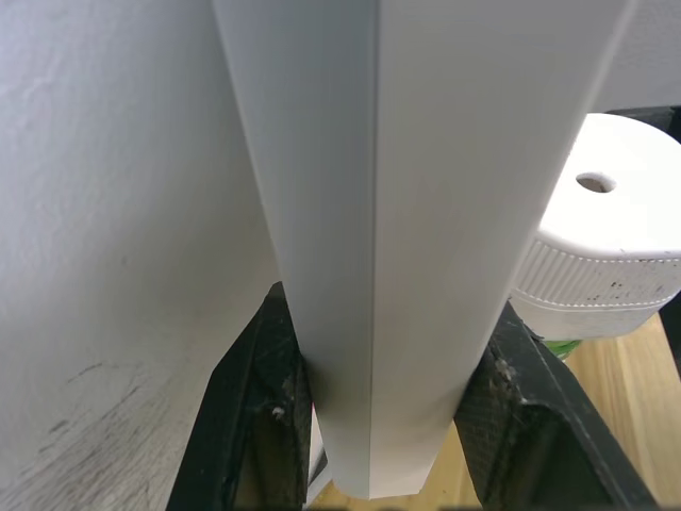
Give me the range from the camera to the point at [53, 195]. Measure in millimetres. 68
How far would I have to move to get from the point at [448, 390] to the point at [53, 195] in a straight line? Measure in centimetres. 7.2
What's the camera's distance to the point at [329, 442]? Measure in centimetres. 9.2
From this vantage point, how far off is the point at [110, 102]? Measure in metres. 0.070
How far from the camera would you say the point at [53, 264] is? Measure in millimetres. 72
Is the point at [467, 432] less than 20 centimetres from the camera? Yes.
